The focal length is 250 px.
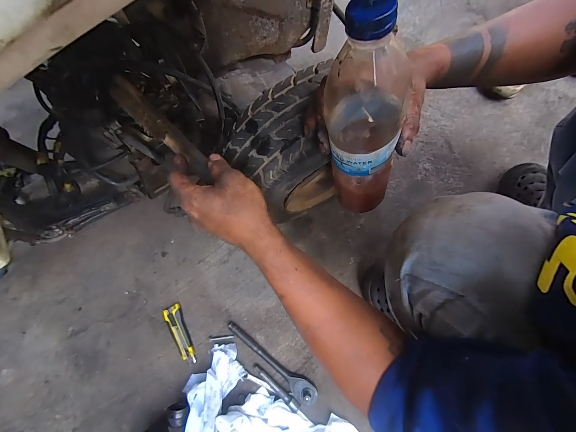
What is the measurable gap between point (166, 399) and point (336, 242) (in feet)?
1.764

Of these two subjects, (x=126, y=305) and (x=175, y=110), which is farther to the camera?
(x=126, y=305)

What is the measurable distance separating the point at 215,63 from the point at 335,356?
18.91 inches

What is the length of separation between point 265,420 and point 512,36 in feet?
2.404

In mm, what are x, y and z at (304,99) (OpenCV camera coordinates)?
(22, -150, 316)

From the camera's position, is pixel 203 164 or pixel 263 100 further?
pixel 263 100

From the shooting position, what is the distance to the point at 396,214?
24.06 inches

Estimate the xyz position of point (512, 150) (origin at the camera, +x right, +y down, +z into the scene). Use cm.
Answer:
(55.7, -16.2, 61.2)

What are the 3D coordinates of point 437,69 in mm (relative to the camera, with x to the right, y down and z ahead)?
(165, -162, 272)

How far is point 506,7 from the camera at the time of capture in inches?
28.42

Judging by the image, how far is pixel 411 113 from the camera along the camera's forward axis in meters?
0.245

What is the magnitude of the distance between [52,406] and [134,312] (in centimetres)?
26.6

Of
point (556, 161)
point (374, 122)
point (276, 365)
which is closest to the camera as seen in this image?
point (374, 122)

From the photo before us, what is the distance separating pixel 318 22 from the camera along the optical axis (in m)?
0.468

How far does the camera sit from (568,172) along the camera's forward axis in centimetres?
34.4

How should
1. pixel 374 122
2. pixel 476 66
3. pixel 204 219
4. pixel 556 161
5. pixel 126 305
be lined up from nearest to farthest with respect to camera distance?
pixel 374 122, pixel 204 219, pixel 476 66, pixel 556 161, pixel 126 305

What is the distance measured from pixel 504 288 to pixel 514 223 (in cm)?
5.0

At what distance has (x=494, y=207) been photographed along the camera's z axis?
198 millimetres

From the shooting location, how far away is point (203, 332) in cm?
59.3

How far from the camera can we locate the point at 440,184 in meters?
0.616

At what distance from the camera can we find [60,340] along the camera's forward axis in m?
0.608

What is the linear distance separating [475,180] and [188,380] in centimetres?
83.8

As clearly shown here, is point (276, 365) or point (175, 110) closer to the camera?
point (175, 110)
